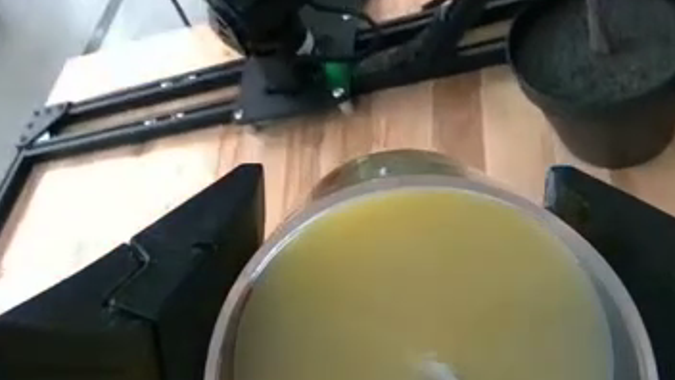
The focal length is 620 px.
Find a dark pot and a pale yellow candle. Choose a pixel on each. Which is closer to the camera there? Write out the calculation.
Dark pot: at (616, 133), depth ~ 39.5 cm
Pale yellow candle: at (424, 331), depth ~ 7.1 cm
Comparison: 7.1 < 39.5
Closer to the camera: pale yellow candle
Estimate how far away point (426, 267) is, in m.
0.070
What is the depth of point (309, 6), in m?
0.592
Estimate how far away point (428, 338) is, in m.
0.071
